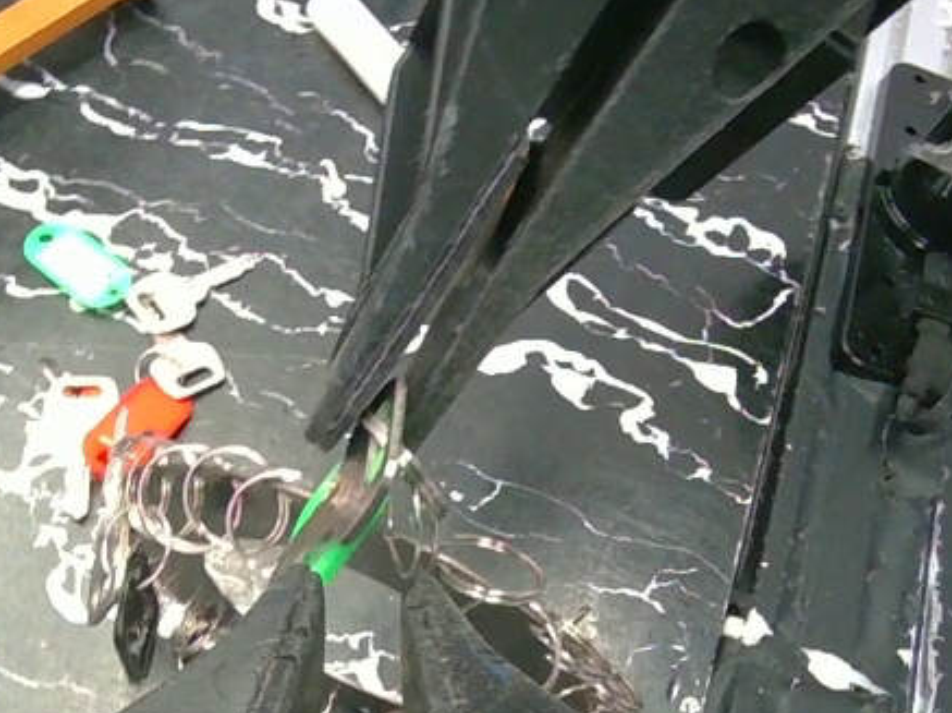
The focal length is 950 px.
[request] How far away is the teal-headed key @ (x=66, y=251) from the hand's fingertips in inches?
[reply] 10.1in, roughly.
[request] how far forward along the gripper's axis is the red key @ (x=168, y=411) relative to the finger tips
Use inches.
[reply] About 5.8in.
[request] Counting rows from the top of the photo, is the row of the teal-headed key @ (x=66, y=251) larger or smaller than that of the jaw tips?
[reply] The row number is smaller for the teal-headed key @ (x=66, y=251).
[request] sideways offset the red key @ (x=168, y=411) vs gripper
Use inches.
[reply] Estimate: 2.7in left.
